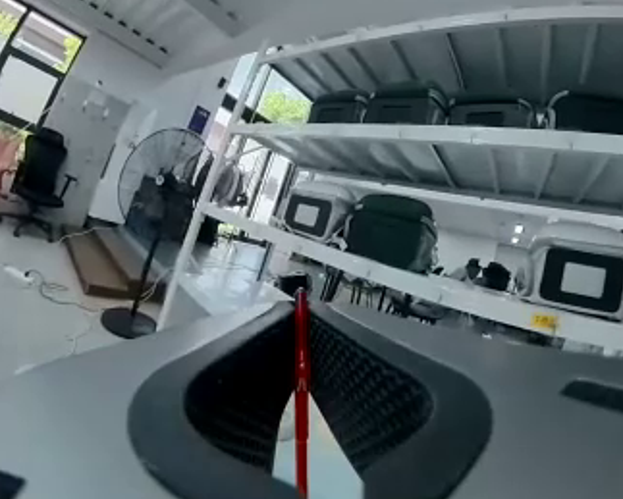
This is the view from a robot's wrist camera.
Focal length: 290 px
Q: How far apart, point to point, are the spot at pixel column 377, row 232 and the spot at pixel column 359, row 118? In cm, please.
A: 45.1 cm.
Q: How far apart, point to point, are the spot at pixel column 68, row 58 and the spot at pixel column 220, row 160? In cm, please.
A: 372.2 cm.
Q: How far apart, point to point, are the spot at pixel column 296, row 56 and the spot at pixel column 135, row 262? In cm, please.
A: 250.7 cm.
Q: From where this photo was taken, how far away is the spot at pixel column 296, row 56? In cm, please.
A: 117.8 cm.
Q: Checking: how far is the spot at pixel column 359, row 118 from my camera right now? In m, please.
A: 1.054 m.
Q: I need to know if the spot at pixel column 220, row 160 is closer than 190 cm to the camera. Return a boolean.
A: True
